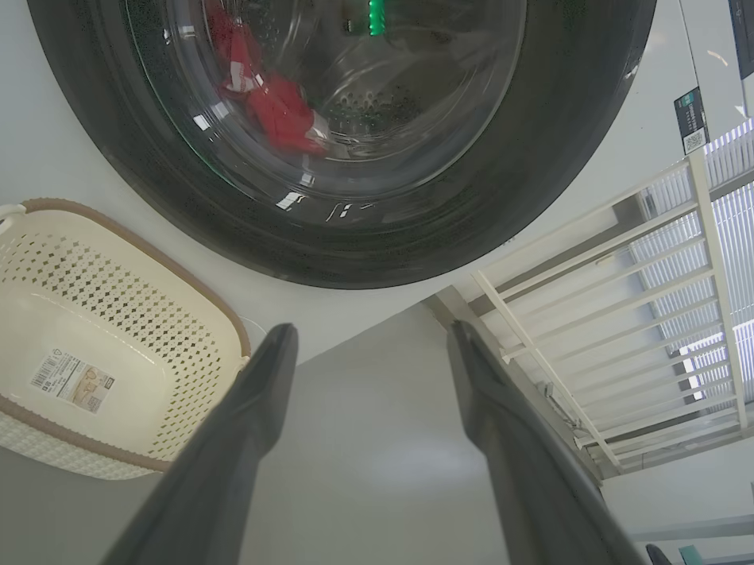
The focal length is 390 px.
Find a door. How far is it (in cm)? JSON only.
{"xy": [562, 151], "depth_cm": 34.6}
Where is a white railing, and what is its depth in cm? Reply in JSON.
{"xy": [715, 247], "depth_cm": 155.2}
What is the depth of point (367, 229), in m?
0.423
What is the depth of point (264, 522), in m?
0.580
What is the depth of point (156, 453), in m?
0.465
